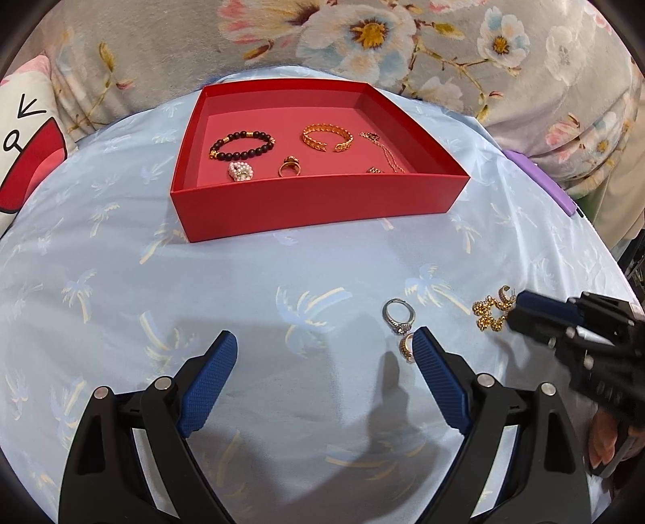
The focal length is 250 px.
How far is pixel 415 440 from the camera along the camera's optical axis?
95mm

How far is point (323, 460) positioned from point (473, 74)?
65.8 cm

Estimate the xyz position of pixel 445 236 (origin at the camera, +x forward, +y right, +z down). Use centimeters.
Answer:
(20.1, 10.9, -2.2)

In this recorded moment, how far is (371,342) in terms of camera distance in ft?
0.429

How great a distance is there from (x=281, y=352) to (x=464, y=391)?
0.089 m

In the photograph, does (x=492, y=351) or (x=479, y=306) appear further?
(x=479, y=306)

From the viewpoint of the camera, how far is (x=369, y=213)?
0.633 ft

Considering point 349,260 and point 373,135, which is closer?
point 349,260

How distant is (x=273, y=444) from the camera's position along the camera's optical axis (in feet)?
0.292

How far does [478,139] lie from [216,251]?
1.725ft

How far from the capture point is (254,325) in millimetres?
129

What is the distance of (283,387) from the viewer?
0.109 metres

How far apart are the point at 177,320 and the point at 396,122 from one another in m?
0.310

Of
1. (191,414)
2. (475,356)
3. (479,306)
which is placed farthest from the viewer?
(479,306)

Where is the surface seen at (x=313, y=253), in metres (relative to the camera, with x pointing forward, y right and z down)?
(0.169, -0.006, -0.006)

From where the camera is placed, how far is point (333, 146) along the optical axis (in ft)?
0.853

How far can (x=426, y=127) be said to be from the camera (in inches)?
13.62

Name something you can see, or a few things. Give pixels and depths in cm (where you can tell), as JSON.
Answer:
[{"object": "silver ring", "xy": [398, 317]}, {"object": "red tray", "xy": [315, 206], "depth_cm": 16.8}, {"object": "gold ring", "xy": [406, 350]}]
